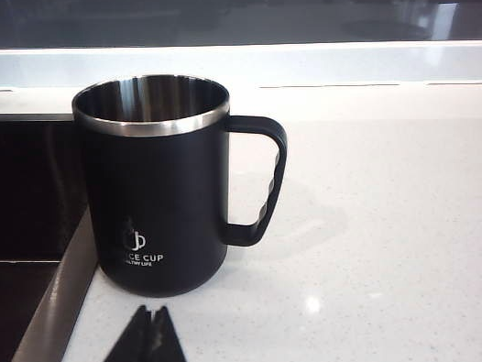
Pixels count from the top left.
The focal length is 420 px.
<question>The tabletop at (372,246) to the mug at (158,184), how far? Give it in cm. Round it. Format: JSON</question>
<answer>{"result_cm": 16}</answer>
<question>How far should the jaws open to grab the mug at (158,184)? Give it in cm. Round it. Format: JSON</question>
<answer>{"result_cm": 11}</answer>
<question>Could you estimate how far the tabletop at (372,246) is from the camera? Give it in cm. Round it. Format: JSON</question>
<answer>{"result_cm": 28}</answer>
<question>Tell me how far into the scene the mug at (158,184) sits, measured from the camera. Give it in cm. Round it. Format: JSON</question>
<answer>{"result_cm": 20}</answer>
